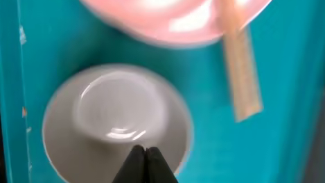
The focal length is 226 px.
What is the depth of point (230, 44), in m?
0.184
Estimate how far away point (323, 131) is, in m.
0.226
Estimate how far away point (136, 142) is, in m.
0.229
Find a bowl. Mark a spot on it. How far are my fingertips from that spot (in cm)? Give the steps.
Where the fingertips would meet: pixel (144, 156), depth ≈ 9.5 cm
Bowl: pixel (113, 124), depth ≈ 22.3 cm
Ahead = object depth - fingertip depth = 22.3 - 9.5 = 12.8 cm
Right of the fingertips ≈ -3.1 cm
Down from the fingertips ≈ 1.4 cm
Straight-line distance = √(ahead² + right² + down²) = √(12.8² + (-3.1)² + 1.4²) = 13.2 cm
